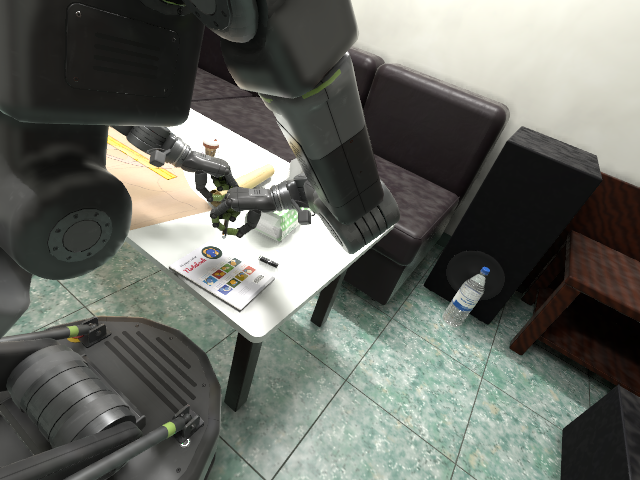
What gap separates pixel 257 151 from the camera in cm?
136.1

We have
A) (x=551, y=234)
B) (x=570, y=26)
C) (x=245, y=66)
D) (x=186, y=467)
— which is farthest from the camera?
(x=570, y=26)

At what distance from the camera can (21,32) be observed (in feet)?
0.79

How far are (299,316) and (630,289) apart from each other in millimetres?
1282

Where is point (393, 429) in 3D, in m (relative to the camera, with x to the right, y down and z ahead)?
(0.234, 0.603, 1.148)

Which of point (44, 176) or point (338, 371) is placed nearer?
point (44, 176)

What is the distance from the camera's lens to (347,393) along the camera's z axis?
1.21 meters

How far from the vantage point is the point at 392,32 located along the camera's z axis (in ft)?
6.24

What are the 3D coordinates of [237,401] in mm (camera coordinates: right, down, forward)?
(-235, 459, 1027)

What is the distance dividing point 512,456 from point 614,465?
0.29 m

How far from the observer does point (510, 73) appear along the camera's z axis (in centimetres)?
168.7

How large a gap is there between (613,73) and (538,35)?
34.2 centimetres

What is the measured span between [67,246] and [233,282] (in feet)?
1.36

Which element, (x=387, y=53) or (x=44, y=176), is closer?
(x=44, y=176)

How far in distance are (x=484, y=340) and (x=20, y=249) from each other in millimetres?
1676

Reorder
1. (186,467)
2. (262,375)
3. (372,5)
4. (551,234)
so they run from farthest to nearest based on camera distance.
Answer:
(372,5) > (551,234) > (262,375) > (186,467)

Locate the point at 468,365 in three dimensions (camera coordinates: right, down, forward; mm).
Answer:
(599, 506, 1455)

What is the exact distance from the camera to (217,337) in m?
1.25

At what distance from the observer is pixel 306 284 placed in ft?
2.75

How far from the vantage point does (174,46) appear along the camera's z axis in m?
0.33

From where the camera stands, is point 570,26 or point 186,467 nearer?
point 186,467

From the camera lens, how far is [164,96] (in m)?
0.35

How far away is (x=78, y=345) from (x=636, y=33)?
217.1 centimetres
